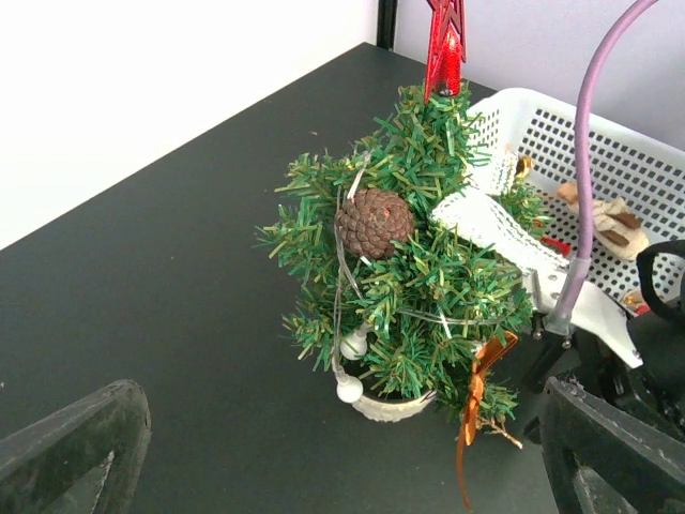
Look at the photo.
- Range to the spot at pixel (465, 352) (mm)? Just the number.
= 233
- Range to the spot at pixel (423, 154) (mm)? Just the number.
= 214
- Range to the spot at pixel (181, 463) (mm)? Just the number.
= 376
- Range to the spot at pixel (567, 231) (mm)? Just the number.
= 519
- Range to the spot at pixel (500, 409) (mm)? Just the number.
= 235
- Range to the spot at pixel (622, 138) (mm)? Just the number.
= 503
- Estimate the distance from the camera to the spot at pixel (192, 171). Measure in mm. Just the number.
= 628
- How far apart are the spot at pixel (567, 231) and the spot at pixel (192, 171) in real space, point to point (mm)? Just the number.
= 526
